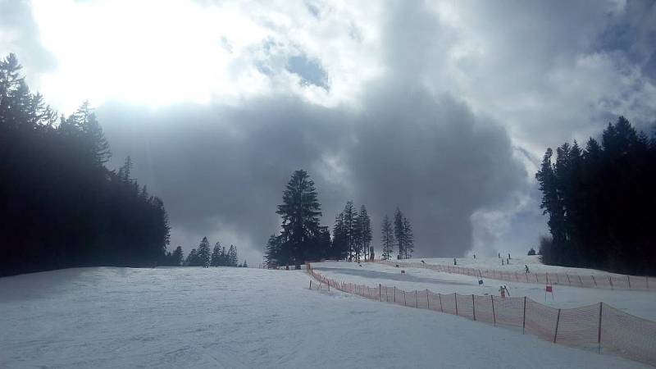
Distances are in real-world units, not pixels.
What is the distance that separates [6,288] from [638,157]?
7471 centimetres

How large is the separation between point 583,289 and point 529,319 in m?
23.4

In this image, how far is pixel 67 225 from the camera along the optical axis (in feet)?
116

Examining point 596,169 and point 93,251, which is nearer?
point 93,251

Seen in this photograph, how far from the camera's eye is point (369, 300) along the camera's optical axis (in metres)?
28.9

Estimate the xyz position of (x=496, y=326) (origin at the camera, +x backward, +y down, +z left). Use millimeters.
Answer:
(-19156, 6876, -8144)

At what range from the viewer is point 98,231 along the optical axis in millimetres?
42219

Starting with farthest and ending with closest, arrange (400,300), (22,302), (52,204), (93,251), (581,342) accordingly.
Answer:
(93,251) → (52,204) → (400,300) → (22,302) → (581,342)

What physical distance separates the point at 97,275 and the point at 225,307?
1515 cm

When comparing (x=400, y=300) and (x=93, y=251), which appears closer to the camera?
(x=400, y=300)

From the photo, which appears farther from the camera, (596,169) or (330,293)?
(596,169)

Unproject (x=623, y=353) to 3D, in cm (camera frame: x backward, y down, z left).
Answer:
(-1403, 599, -1046)

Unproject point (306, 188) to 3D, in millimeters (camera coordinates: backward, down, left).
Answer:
(-72688, 677, 3985)

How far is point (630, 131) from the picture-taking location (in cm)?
6619

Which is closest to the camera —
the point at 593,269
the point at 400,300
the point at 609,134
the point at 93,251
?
the point at 400,300

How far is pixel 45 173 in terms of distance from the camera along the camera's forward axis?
3425cm

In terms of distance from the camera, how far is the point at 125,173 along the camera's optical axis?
74688 millimetres

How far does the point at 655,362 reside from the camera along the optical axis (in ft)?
42.5

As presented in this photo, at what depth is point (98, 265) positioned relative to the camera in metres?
45.8

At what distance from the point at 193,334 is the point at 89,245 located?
30.7 m

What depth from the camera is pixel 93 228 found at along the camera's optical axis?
39219mm

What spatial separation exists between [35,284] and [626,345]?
30.3 metres

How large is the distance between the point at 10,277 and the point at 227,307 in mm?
16221
